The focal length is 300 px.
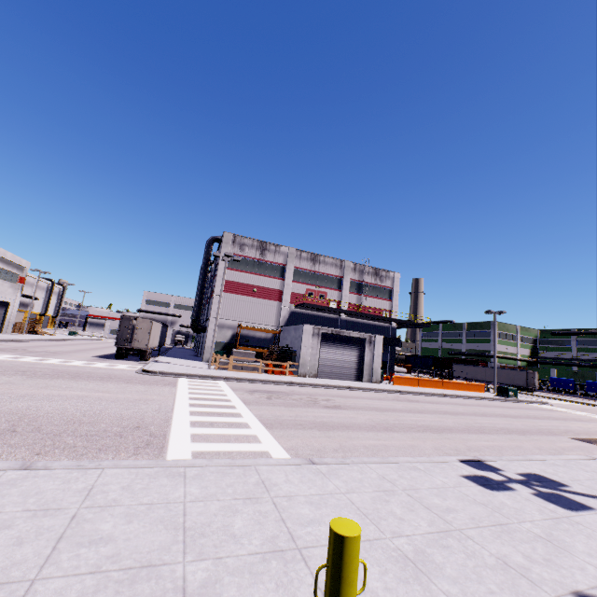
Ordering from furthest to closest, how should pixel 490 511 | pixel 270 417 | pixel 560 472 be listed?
pixel 270 417 > pixel 560 472 > pixel 490 511

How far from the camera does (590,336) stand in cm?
6775

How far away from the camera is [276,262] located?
36.7 m

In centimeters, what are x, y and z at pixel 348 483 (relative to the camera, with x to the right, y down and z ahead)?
(94, 347, 560)

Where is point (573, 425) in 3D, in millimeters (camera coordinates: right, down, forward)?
(17026, 7891, 18500)

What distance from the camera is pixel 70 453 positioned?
612cm

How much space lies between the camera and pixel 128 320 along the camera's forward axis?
2653cm

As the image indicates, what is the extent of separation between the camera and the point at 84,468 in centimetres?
497

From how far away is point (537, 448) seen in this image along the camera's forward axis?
11422mm

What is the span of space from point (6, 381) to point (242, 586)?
48.2 ft

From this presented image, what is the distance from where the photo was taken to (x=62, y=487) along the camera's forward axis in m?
4.34

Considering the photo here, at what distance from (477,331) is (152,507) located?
3426 inches

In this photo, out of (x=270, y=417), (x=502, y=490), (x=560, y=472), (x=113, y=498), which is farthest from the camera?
(x=270, y=417)

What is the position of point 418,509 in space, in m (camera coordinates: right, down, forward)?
(1.97, 3.47, 4.91)

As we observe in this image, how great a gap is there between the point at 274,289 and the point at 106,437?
95.9 ft

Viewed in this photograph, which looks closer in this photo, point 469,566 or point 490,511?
point 469,566

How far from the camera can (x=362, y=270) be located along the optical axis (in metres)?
40.9

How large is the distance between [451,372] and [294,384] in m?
27.2

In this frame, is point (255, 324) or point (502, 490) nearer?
point (502, 490)

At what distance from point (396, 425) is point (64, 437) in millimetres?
11256

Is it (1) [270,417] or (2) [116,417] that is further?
(1) [270,417]

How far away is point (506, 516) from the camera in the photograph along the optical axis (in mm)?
5035

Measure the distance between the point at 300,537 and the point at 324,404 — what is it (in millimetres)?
12260
